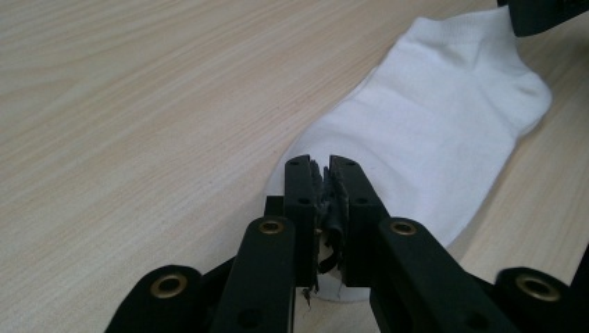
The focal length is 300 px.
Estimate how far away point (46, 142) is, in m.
0.141
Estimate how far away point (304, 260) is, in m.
0.075
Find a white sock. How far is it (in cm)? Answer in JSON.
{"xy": [432, 120], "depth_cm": 15.0}
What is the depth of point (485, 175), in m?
0.136
